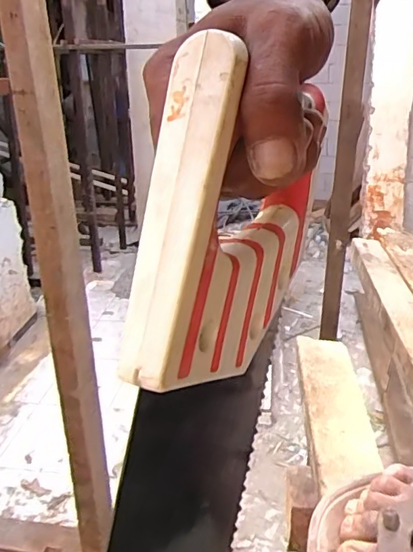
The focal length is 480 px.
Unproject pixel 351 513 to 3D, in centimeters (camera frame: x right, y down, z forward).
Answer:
(11.3, 16.6, 40.9)

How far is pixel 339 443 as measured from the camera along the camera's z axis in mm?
487

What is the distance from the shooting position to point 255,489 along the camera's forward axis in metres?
2.22

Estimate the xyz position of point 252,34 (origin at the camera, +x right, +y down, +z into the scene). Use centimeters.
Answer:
(1.8, -9.4, 16.8)

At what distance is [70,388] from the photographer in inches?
64.43

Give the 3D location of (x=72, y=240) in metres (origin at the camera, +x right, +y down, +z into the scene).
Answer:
(-0.386, -0.135, 1.500)

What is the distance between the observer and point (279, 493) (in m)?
2.17

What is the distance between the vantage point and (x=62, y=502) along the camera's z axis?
2.27 metres

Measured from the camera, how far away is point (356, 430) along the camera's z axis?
1.619 ft

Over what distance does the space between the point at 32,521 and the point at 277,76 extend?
2333mm

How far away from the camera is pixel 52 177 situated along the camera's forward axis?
134.5cm

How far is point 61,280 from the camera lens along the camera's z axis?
1489 millimetres

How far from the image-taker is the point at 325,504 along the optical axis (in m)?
0.42
